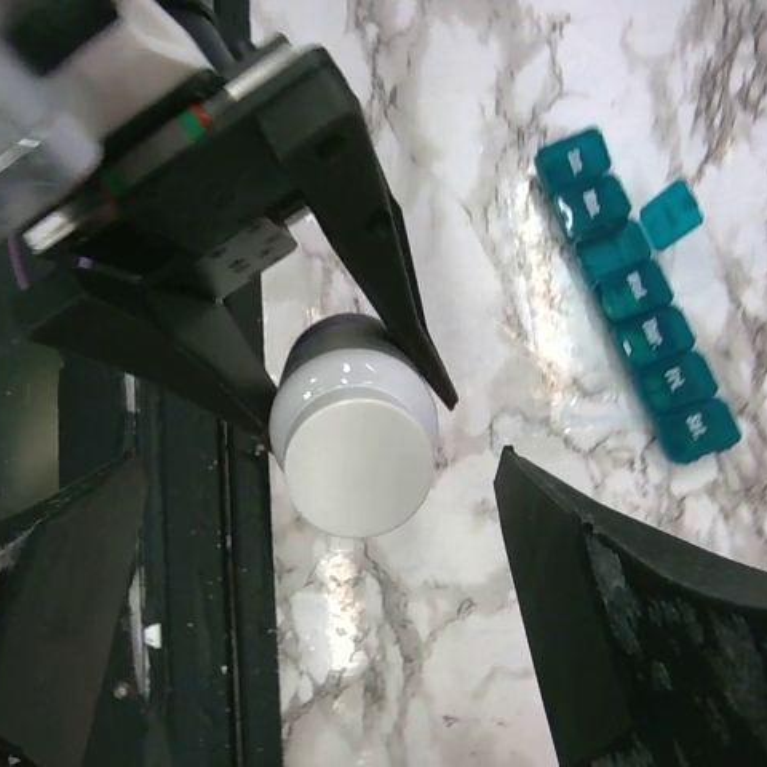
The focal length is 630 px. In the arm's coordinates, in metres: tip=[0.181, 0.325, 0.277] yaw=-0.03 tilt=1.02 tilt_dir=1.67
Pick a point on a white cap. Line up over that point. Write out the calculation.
White cap: at (352, 422)
Spot straight below the gripper: (327, 469)
Error right in the picture: about 0.007 m
Error up in the picture: about 0.011 m
Picture right, in the arm's axes = (cos(yaw), sin(yaw)) = (cos(-0.03), sin(-0.03)) = (1.000, -0.030)
Picture up, in the arm's axes = (-sin(yaw), cos(yaw)) = (0.030, 1.000)
Move = error right * picture right + error up * picture up = 0.007 * (1.000, -0.030) + 0.011 * (0.030, 1.000) = (0.007, 0.011) m
New position = tip + move = (0.181, 0.325) + (0.007, 0.011) = (0.188, 0.336) m
Length of the move = sqrt(0.007^2 + 0.011^2) = 0.013 m
Lined up already (within 0.02 m)? 0.013 < 0.02, so yes
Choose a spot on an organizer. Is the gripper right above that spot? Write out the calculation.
Organizer: at (615, 243)
Spot straight below the gripper: (327, 469)
Error right in the picture: about 0.123 m
Error up in the picture: about 0.132 m
Picture right, in the arm's axes = (cos(yaw), sin(yaw)) = (cos(-0.03), sin(-0.03)) = (1.000, -0.030)
Picture up, in the arm's axes = (-sin(yaw), cos(yaw)) = (0.030, 1.000)
Move = error right * picture right + error up * picture up = 0.123 * (1.000, -0.030) + 0.132 * (0.030, 1.000) = (0.127, 0.128) m
New position = tip + move = (0.181, 0.325) + (0.127, 0.128) = (0.308, 0.453) m
Length of the move = sqrt(0.127^2 + 0.128^2) = 0.180 m
Lined up (within 0.02 m)? 0.180 >= 0.02, so no
